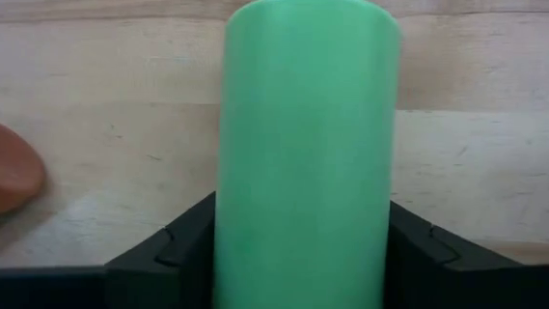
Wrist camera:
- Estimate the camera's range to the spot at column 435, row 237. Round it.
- 7 centimeters
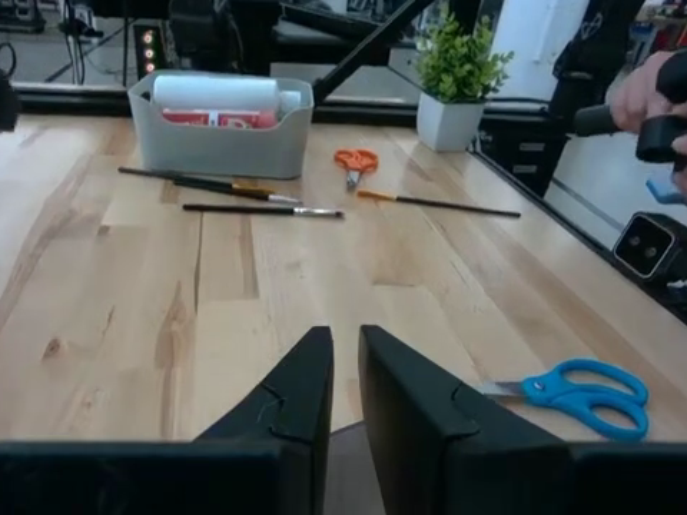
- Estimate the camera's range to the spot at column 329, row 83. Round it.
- 68 centimeters
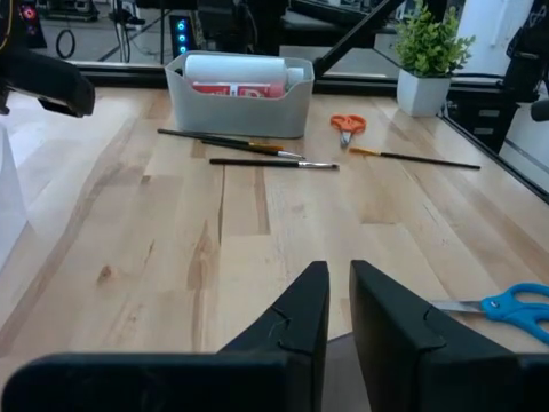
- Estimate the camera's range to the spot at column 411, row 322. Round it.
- 7 centimeters
